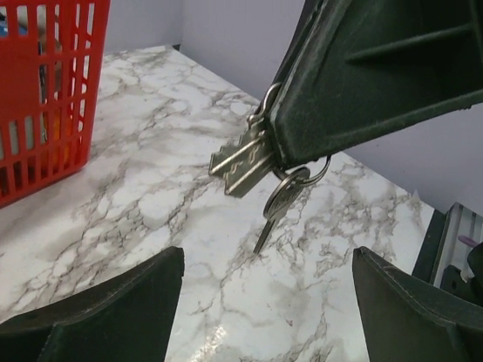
Is the fingertip distance to the key @ [241, 162] shorter than 0.2 m?
Yes.
